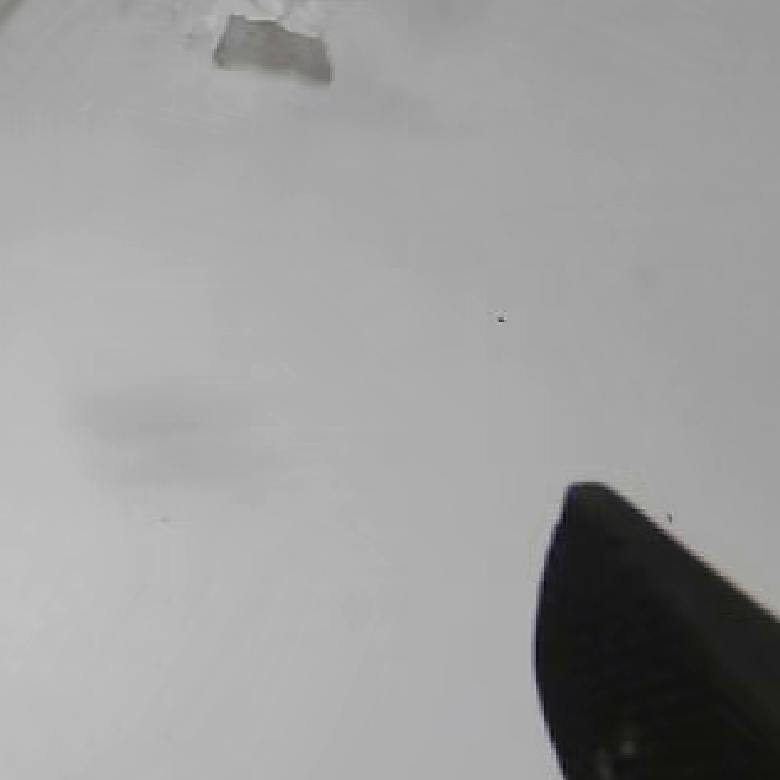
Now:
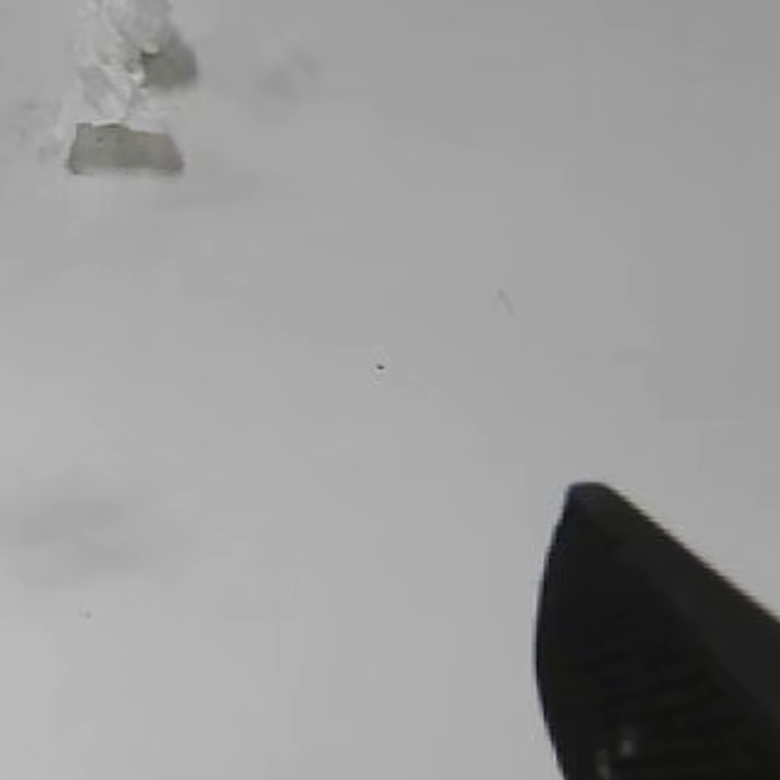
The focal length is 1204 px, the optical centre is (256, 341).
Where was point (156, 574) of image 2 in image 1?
[239, 491]
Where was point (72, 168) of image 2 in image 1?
[218, 60]
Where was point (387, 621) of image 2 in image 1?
[465, 582]
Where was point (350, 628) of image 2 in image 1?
[426, 583]
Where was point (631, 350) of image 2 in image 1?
[771, 349]
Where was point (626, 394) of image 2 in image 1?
[757, 395]
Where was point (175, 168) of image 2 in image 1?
[324, 77]
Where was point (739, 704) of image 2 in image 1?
on the gripper
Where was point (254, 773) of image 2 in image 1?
[306, 708]
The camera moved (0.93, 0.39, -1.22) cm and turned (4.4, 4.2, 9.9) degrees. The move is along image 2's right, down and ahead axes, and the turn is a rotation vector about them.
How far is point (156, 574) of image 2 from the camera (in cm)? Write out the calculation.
In image 1: (239, 491)
Lens distortion: small
Without the rotation = (239, 491) rotated by (-4.4, -4.2, -9.9) degrees = (185, 595)
Shift in x = 185 - 156 = 29 px
Pixels from centre = 185 - 256 = -71 px
Depth = (focal length * move right - pixels from centre * move ahead) / shift = (1204 * 0.93 - (-71) * (-1.22)) / 29 = (1119.72 - 86.62) / 29 = 1033.1 / 29 = 35.6 cm
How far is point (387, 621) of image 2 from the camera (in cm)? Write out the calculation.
In image 1: (465, 582)
Lens distortion: small
Without the rotation = (465, 582) rotated by (-4.4, -4.2, -9.9) degrees = (425, 644)
Shift in x = 425 - 387 = 38 px
Pixels from centre = 425 - 256 = 169 px
Depth = (focal length * move right - pixels from centre * move ahead) / shift = (1204 * 0.93 - 169 * (-1.22)) / 38 = (1119.72 - (-206.18)) / 38 = 1325.9 / 38 = 34.9 cm
